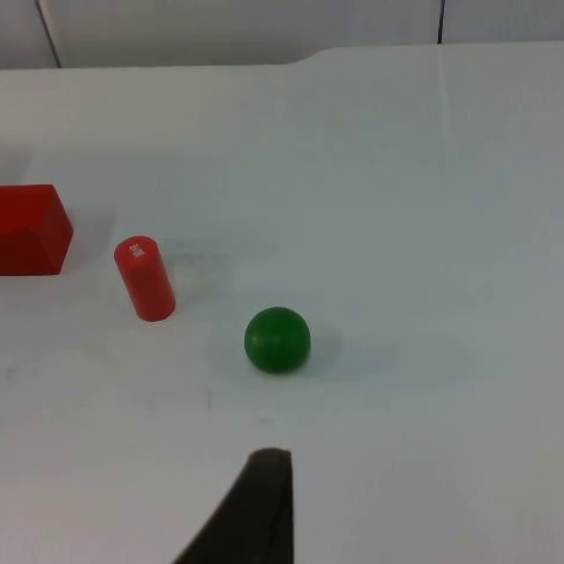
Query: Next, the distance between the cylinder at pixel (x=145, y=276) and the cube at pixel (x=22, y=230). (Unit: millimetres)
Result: ~105 millimetres
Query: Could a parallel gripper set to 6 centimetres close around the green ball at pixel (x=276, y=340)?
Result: yep
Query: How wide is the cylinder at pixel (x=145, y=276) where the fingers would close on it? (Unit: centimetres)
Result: ~3 centimetres
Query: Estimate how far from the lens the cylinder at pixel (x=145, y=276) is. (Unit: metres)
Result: ~0.48 metres
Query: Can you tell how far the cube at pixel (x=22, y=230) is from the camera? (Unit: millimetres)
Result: ~509 millimetres
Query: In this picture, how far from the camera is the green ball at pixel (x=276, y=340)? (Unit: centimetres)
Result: ~46 centimetres
